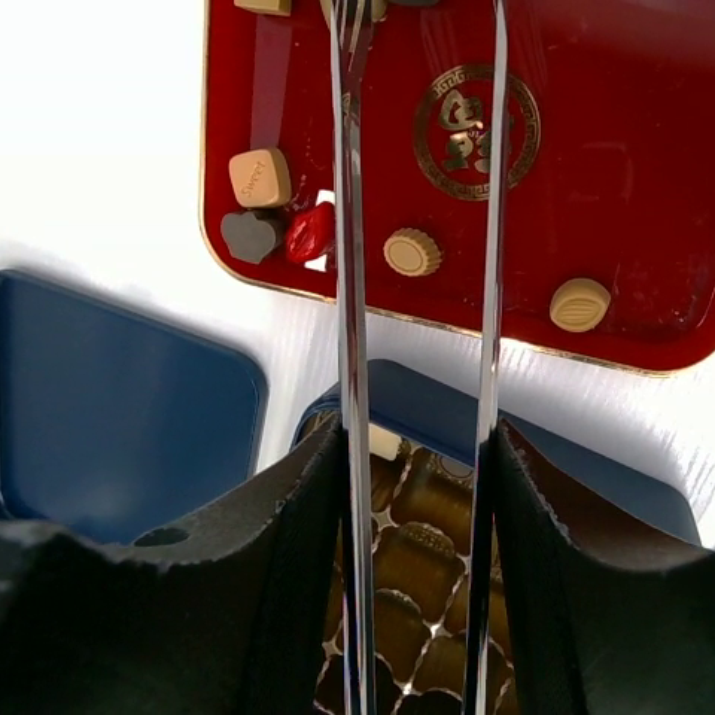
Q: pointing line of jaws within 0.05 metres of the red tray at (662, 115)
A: no
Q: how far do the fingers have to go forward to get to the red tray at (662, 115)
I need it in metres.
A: 0.14 metres
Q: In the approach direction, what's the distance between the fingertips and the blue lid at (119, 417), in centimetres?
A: 11 centimetres
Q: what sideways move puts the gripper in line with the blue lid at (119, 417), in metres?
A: left 0.18 metres
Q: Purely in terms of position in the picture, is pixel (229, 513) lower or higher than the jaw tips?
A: lower
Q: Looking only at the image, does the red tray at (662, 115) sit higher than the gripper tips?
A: yes
